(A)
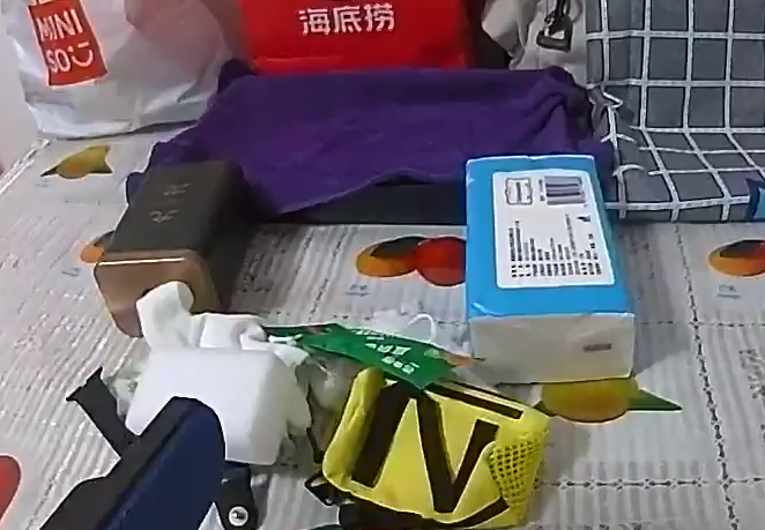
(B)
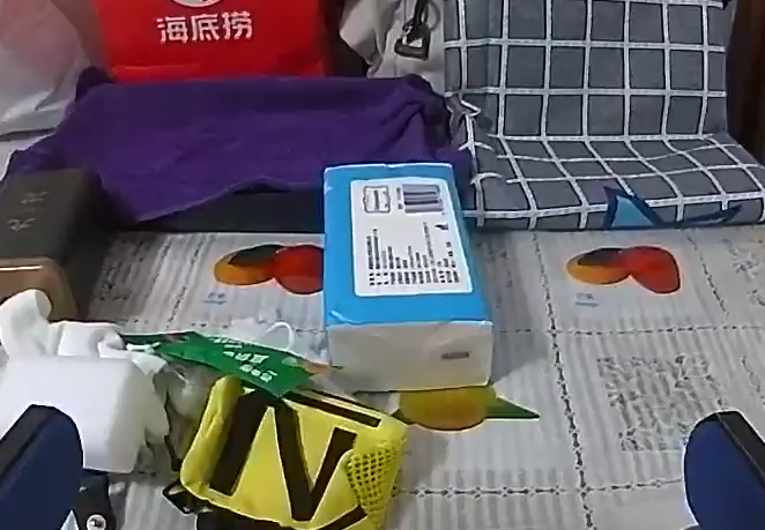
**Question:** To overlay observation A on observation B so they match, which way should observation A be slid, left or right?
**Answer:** left

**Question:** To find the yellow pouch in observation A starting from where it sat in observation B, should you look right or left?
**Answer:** right

